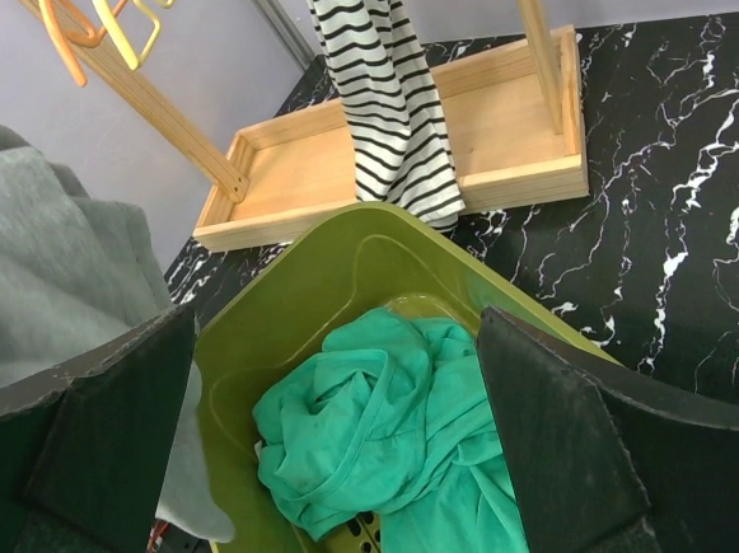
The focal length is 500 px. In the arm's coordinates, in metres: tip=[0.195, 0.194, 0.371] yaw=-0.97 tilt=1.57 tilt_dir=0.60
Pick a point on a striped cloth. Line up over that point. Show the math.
Striped cloth: pixel (373, 51)
Where the gripper would land: (569, 529)
Offset right in the picture ≈ -0.020 m
Offset up in the picture ≈ 0.352 m
Picture right, in the arm's axes = (cos(yaw), sin(yaw)) = (cos(-0.97), sin(-0.97)) = (0.565, -0.825)
Picture up, in the arm's axes = (-sin(yaw), cos(yaw)) = (0.825, 0.565)
Move = offset right × picture right + offset up × picture up = -0.020 × (0.565, -0.825) + 0.352 × (0.825, 0.565) = (0.279, 0.215) m
Target = tip + move = (0.195, 0.194) + (0.279, 0.215) = (0.474, 0.409) m
Distance to move = √(0.279² + 0.215²) = 0.352 m
Lined up before the move (within 0.02 m)? 0.352 ≥ 0.02, so no
